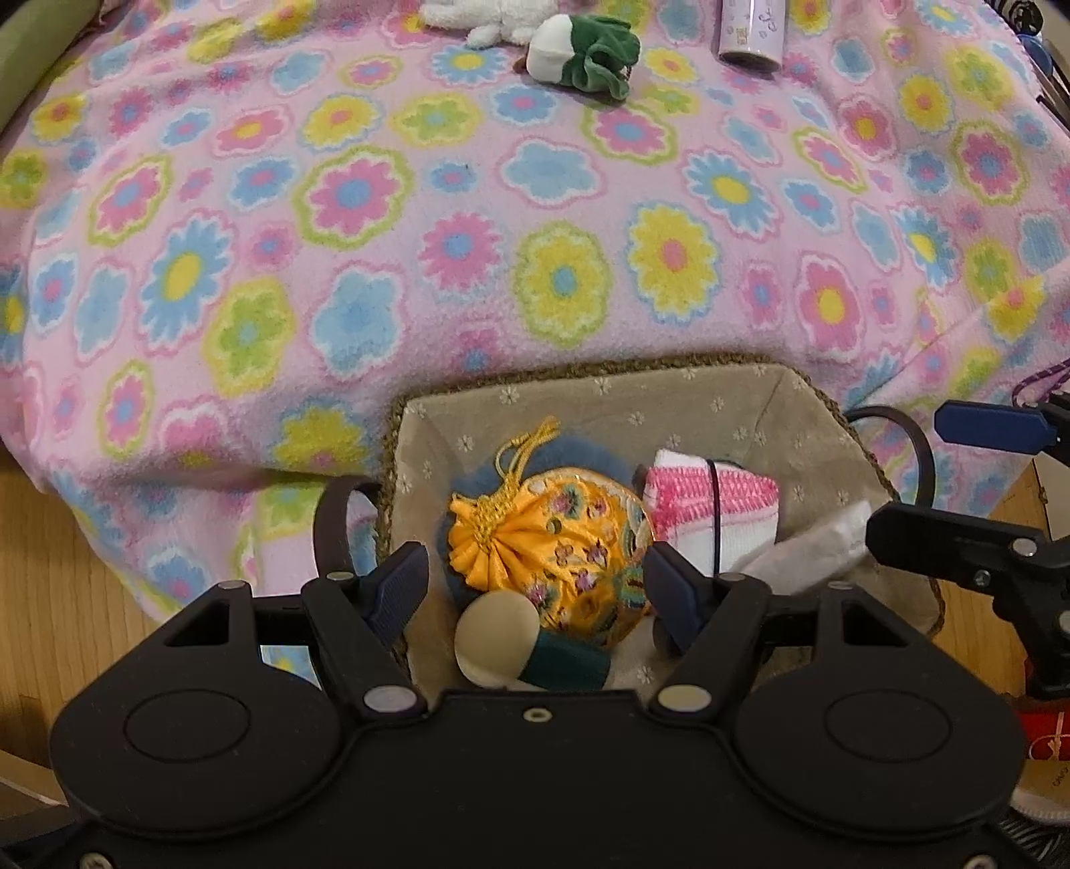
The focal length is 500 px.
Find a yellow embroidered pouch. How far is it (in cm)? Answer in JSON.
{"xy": [563, 535], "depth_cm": 19.2}
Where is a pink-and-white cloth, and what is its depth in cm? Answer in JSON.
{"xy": [709, 500], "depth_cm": 23.1}
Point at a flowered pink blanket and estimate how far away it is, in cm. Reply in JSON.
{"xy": [469, 233], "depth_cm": 23.0}
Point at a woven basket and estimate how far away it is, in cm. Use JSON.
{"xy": [669, 374], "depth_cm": 24.9}
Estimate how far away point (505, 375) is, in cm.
23.7
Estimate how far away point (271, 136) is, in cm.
25.0
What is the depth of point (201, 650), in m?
0.061
